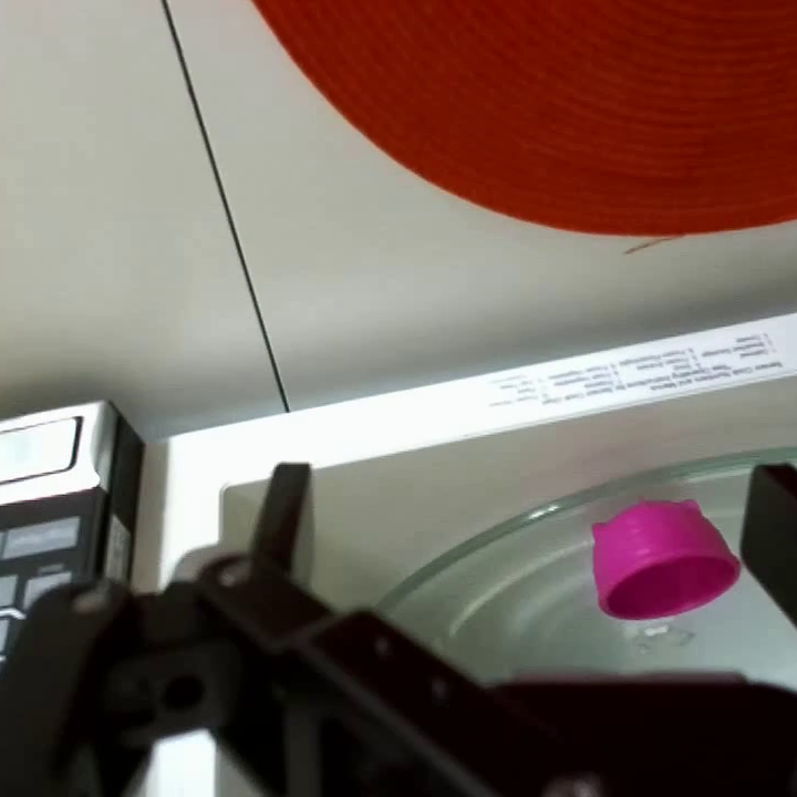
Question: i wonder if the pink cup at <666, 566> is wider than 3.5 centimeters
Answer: yep

